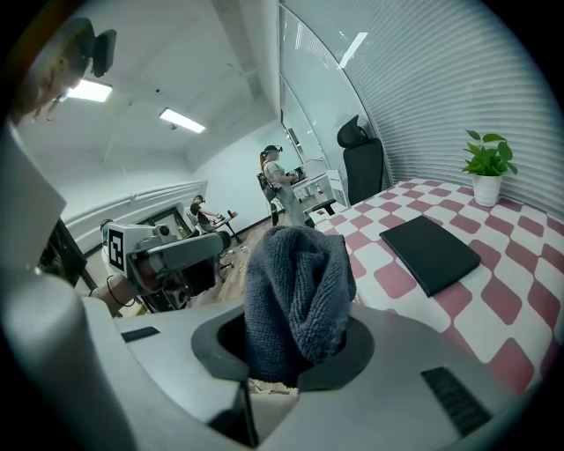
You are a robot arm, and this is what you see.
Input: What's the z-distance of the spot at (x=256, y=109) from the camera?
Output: Depth: 294.5 centimeters.
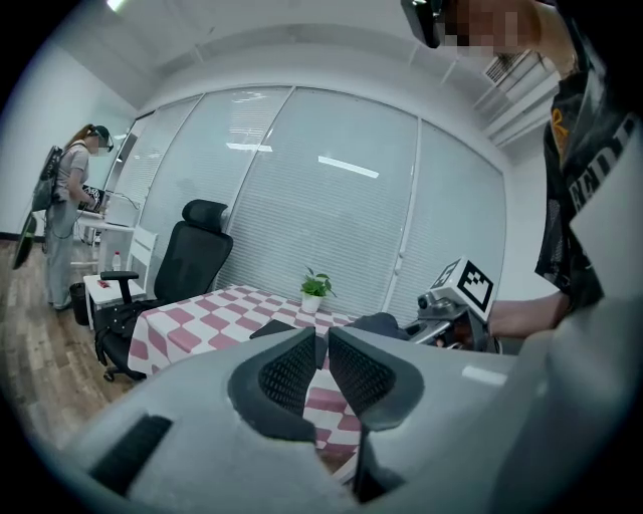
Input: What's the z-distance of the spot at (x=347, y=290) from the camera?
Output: Depth: 87.3 centimeters.
